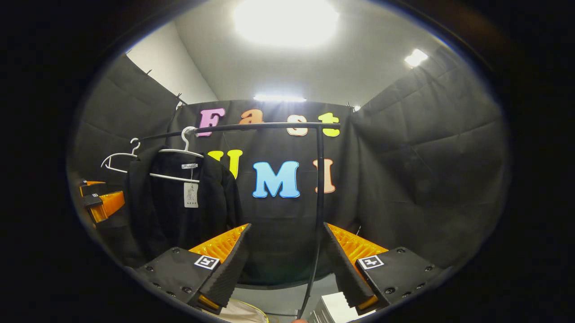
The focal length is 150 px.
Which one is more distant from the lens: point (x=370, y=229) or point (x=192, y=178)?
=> Point (x=370, y=229)
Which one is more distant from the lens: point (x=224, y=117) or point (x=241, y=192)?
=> Point (x=224, y=117)
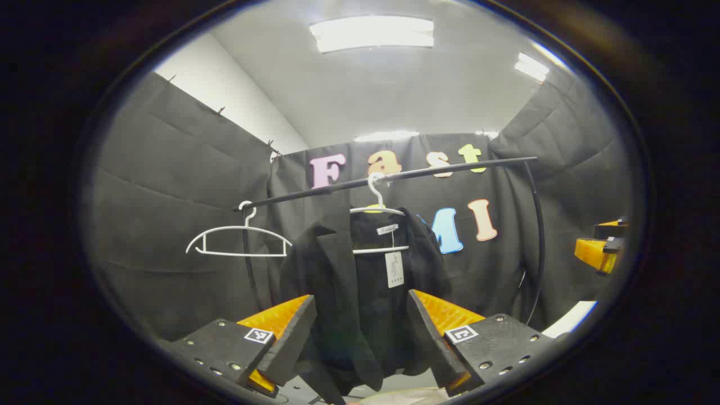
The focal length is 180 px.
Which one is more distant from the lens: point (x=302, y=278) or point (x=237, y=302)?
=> Point (x=237, y=302)
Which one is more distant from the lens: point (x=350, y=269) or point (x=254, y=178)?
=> Point (x=254, y=178)
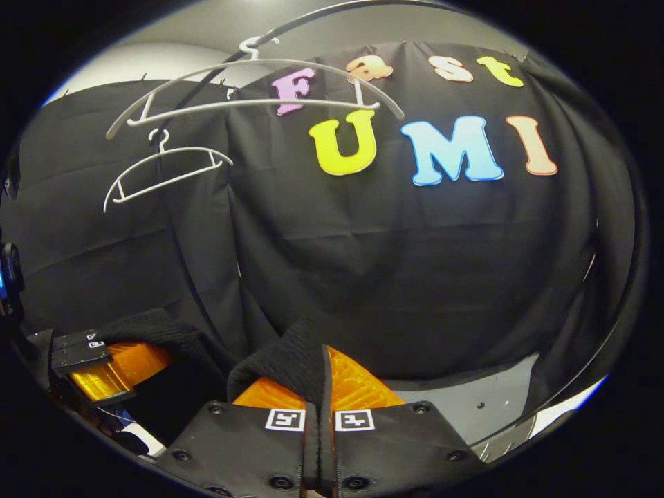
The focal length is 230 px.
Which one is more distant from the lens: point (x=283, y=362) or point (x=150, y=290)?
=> Point (x=150, y=290)
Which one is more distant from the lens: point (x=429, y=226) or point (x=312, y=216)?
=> Point (x=312, y=216)
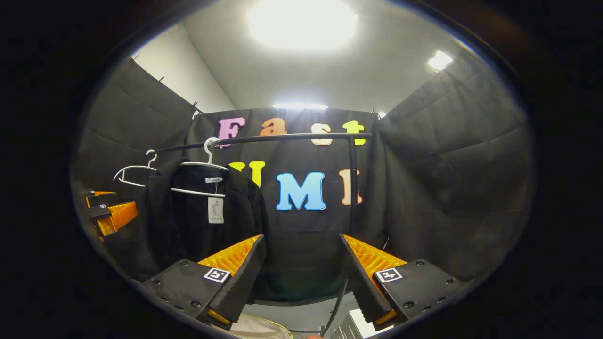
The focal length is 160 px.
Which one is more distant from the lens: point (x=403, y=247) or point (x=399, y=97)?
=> Point (x=399, y=97)
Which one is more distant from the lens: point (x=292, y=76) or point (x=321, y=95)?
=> Point (x=321, y=95)
